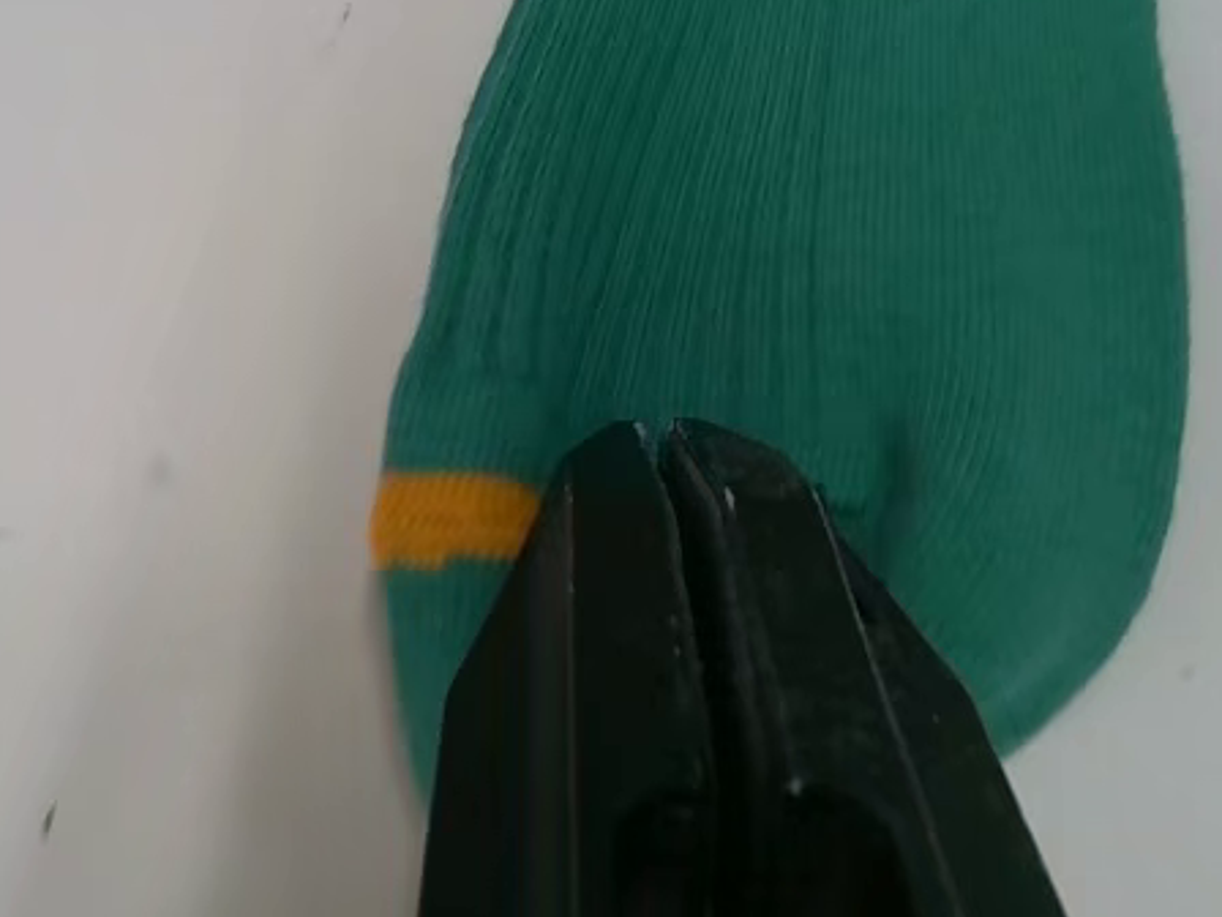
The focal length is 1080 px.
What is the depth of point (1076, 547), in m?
0.10
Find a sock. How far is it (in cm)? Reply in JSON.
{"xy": [819, 173], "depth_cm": 11.6}
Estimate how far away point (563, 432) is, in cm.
9.9
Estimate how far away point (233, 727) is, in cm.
10.7
